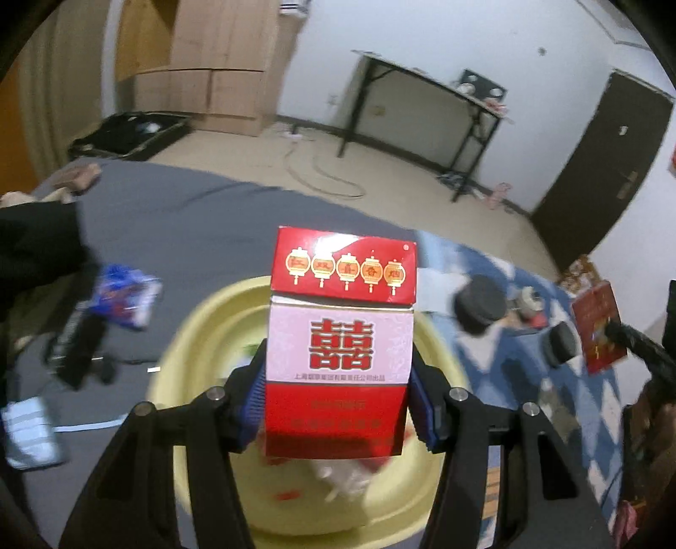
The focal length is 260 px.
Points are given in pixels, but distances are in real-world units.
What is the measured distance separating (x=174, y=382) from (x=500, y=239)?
5.966 feet

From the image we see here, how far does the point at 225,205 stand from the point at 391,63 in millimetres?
1299

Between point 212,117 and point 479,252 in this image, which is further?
point 212,117

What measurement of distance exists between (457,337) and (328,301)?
0.259 m

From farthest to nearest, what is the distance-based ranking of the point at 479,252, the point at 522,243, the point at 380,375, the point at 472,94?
1. the point at 522,243
2. the point at 472,94
3. the point at 479,252
4. the point at 380,375

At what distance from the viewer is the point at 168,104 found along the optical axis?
119.6cm

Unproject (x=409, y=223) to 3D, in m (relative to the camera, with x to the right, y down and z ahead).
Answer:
(0.368, -0.278, 1.238)

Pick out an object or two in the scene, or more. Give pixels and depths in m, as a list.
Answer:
- yellow basin (203, 321): 0.200 m
- red-white box (341, 338): 0.093 m

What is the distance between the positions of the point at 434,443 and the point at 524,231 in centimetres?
232.0

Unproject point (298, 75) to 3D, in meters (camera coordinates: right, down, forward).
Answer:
(-0.260, -1.442, 1.413)

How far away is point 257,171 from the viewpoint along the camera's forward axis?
3.911 ft

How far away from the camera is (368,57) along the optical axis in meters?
1.006

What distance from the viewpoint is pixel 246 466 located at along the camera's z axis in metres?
0.167

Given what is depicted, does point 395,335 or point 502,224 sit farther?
point 502,224

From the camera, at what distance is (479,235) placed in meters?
1.396

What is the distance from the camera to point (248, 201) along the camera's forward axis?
1.091 ft

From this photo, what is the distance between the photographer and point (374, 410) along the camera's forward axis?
3.54 inches

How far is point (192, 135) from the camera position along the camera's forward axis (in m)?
1.321
